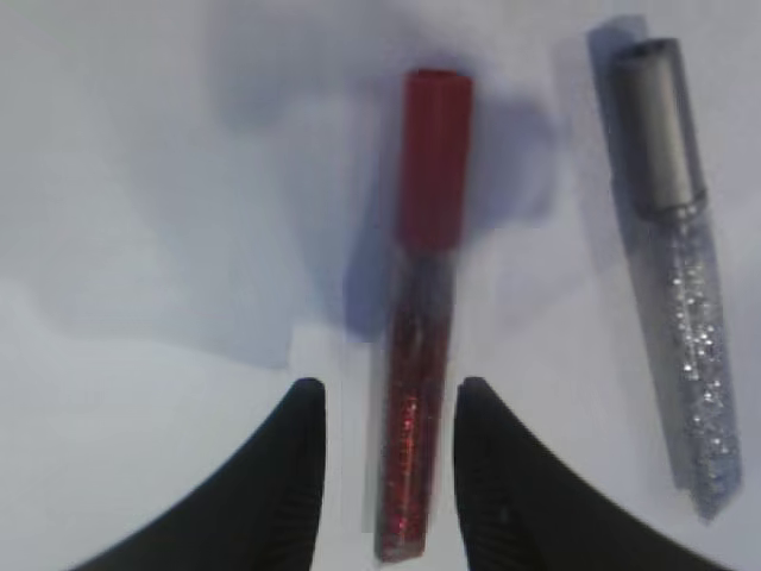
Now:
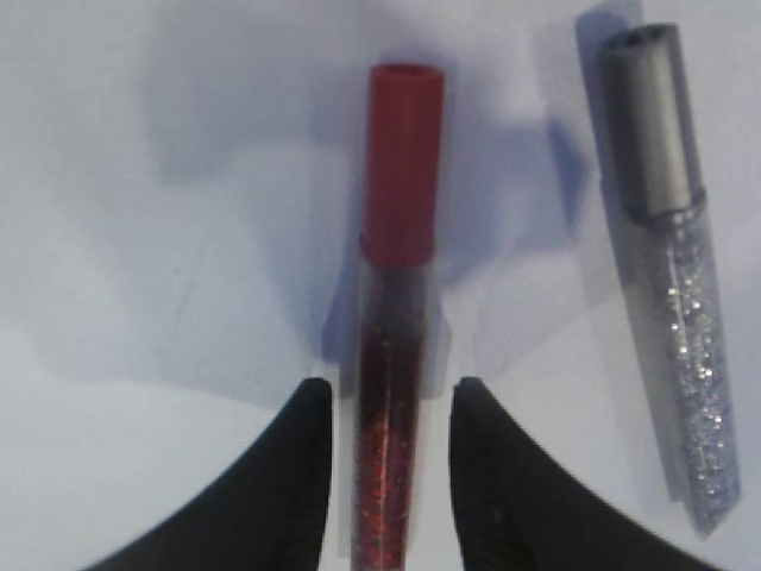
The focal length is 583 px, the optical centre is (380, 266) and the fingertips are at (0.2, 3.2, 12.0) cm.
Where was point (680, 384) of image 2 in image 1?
[684, 370]
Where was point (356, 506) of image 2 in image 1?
[382, 477]
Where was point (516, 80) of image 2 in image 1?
[535, 84]
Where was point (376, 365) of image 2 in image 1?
[405, 342]
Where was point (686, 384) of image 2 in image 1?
[690, 370]
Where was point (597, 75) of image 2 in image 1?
[608, 83]
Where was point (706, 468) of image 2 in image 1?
[709, 452]
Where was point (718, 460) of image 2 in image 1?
[720, 445]
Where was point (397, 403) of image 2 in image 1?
[425, 380]
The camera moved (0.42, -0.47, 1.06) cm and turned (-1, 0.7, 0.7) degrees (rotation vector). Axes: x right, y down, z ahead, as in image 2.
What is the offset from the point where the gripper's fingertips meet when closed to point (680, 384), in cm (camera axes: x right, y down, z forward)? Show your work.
Same point in image 1: (684, 370)
Lens distortion: small
With the camera's turn undone = (684, 370) rotated by (1, -0.7, -0.7) degrees = (675, 355)
Disparity in y = 355 - 384 = -29 px
Pixels from centre = 355 - 266 = 89 px
Depth = (focal length * move down - pixels from centre * move ahead) / disparity = (583 * (-0.47) - 89 * 1.06) / (-29) = (-274.01 - 94.34) / (-29) = -368.35 / (-29) = 12.7 cm
Right of the camera = (x - centre x) * depth / focal length = (680 - 380) * 12.7 / 583 = 6.5 cm
Down from the camera = (y - centre y) * depth / focal length = (384 - 266) * 12.7 / 583 = 2.6 cm
Offset = (right, down, depth) - fingertips = (6.5, 2.6, 12.7) - (0.2, 3.2, 12.0) = (6.3, -0.6, 0.7) cm
Between the fingers? no
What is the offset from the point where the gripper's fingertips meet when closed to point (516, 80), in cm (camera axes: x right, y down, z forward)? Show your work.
Same point in image 1: (535, 84)
Lens distortion: small, but the shift is too small to rely on once the turn is undone
Depth ~ 10.1 cm
Right of the camera = (x - centre x) * depth / focal length = (516 - 380) * 10.1 / 583 = 2.4 cm
Down from the camera = (y - centre y) * depth / focal length = (80 - 266) * 10.1 / 583 = -3.2 cm
Offset = (right, down, depth) - fingertips = (2.4, -3.2, 10.1) - (0.2, 3.2, 12.0) = (2.2, -6.4, -1.9) cm
Between the fingers? no
